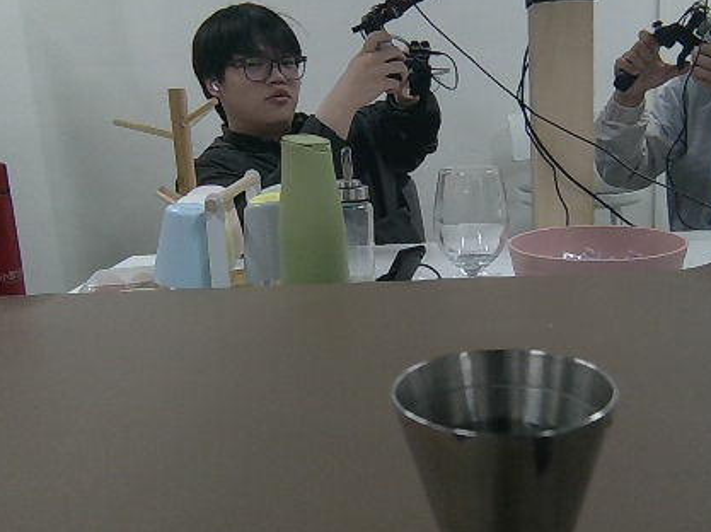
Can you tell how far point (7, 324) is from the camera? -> 672 mm
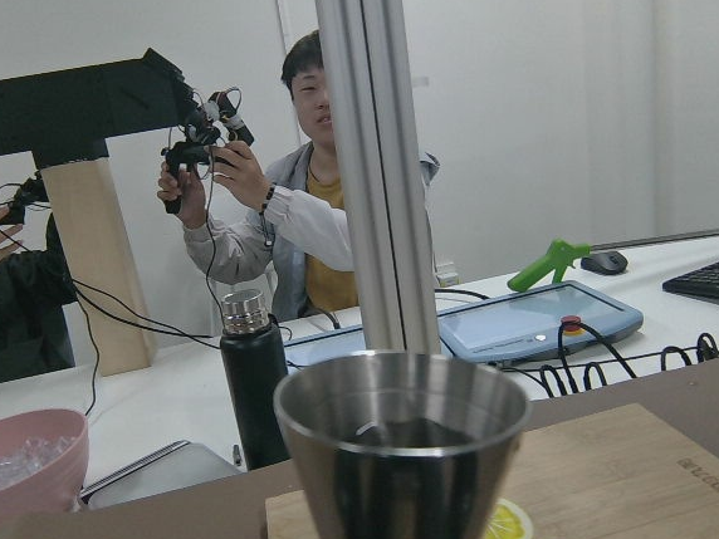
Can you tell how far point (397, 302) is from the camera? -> 493 mm
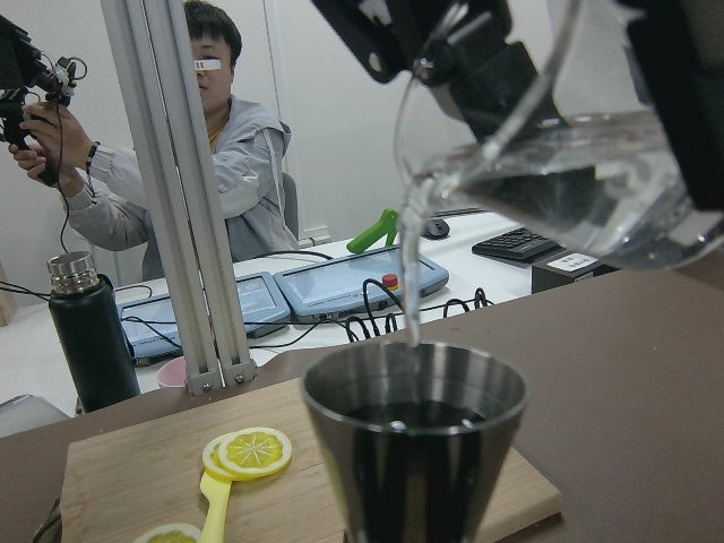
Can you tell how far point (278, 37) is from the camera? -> 2308 mm
